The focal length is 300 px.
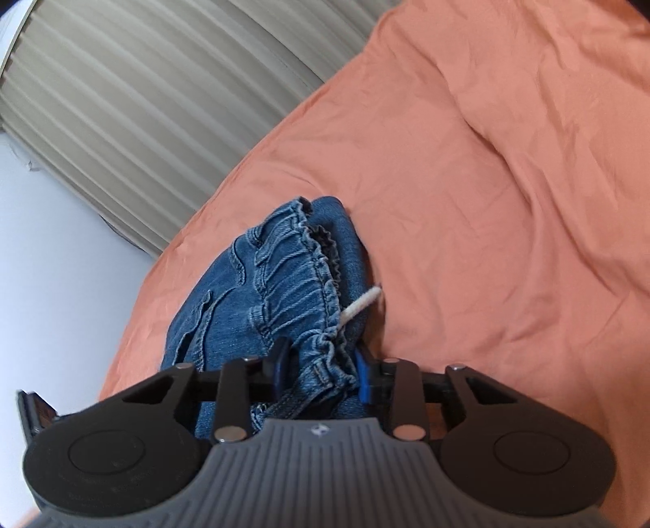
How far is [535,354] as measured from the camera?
0.345ft

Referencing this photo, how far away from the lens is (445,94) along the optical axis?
9.29 inches

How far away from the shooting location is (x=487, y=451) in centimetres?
4.8

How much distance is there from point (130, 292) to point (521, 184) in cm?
169.9

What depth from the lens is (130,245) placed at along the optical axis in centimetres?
152.8

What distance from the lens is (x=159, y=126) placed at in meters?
1.147

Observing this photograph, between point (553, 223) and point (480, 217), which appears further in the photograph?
point (480, 217)

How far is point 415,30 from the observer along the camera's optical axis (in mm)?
352

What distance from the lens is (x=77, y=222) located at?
48.83 inches

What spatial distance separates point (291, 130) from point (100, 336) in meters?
1.238

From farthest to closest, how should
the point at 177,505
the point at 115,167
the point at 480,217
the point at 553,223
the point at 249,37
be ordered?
the point at 115,167 > the point at 249,37 > the point at 480,217 > the point at 553,223 > the point at 177,505

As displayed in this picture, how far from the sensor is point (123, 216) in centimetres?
143.8

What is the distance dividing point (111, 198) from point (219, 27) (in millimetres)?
1104

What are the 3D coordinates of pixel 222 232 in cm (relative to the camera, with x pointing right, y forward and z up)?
(-17.9, 48.2, 7.1)

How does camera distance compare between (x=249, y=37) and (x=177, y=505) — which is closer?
(x=177, y=505)

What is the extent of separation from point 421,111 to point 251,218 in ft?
0.859

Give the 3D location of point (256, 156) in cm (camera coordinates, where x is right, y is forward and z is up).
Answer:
(-17.3, 67.1, 28.4)

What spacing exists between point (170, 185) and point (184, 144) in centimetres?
25.2

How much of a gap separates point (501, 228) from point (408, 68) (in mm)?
326

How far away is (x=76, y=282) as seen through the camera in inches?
42.93

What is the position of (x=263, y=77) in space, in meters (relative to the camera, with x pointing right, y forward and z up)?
(-0.274, 1.049, 0.828)

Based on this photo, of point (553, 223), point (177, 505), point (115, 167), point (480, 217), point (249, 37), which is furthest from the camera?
point (115, 167)

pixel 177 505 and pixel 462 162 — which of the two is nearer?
pixel 177 505
